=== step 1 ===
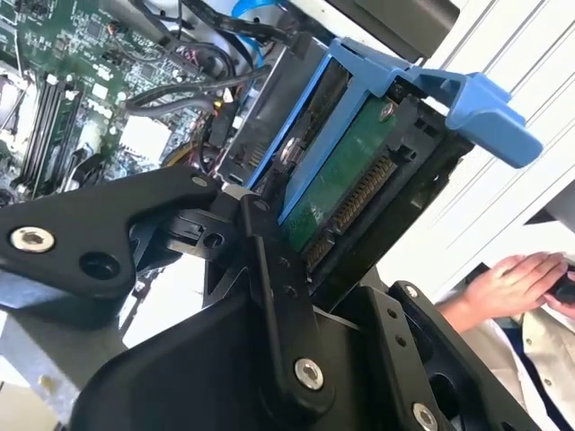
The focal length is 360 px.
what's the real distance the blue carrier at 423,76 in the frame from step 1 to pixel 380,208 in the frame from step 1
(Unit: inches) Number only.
1.5
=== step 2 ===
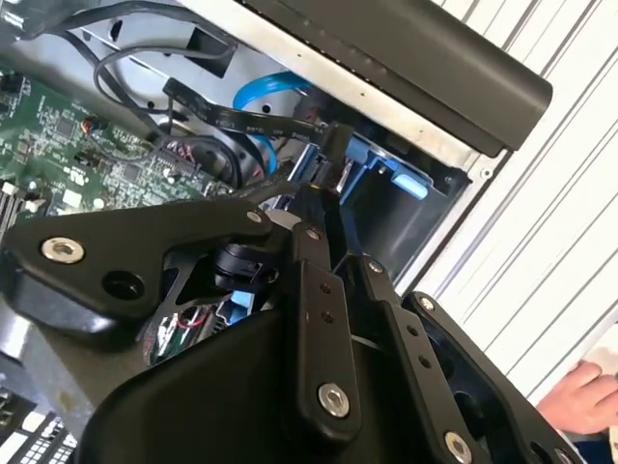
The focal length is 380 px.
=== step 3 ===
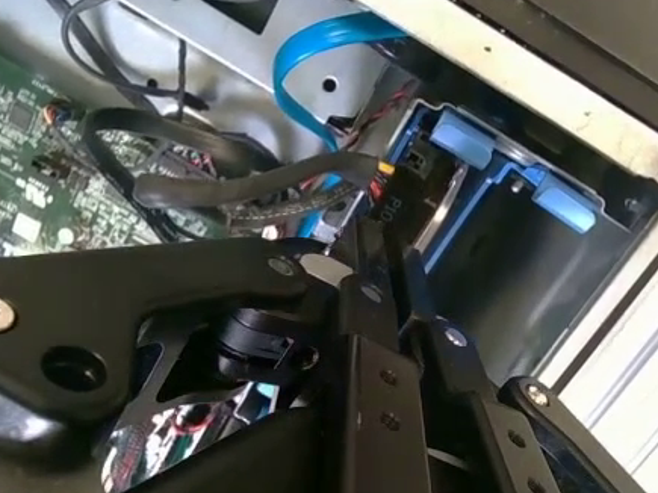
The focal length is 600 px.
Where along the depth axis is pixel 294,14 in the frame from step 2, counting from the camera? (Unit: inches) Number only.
5.5
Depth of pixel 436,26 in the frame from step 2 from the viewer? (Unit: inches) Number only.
5.7
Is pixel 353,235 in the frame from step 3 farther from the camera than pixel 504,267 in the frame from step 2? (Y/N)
N.
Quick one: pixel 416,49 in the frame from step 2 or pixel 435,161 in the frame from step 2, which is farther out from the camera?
pixel 435,161 in the frame from step 2
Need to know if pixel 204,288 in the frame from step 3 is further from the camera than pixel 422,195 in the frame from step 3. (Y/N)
N.
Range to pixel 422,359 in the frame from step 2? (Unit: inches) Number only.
3.4
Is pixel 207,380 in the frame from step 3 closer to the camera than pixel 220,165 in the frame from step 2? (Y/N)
Y.
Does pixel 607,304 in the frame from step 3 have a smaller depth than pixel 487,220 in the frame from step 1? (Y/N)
Y.
